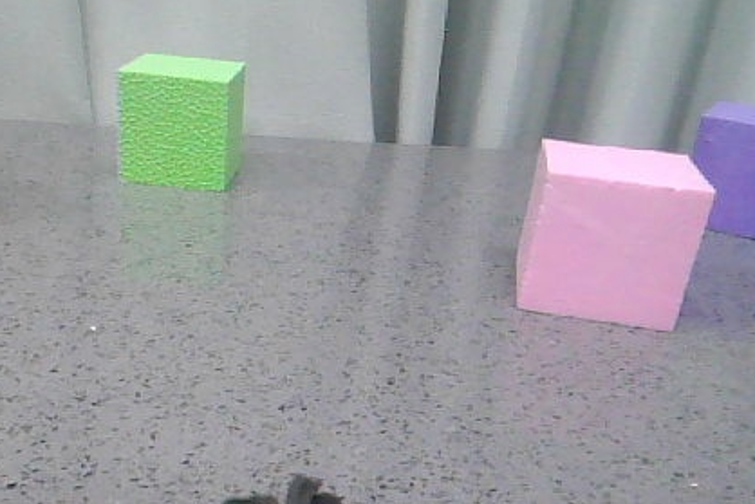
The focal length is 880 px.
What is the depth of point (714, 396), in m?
0.32
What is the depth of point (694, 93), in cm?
65.8
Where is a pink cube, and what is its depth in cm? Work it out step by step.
Location: (616, 215)
Opposite edges: (601, 321), (627, 149)
Size in the image = √((627 - 601)² + (321 - 149)²) = 174 px
Real size ≈ 7.5 cm
Distance from the camera = focal length · real size / size in the image = 880 · 7.5 / 174 = 37.9 cm
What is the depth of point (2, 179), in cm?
48.3
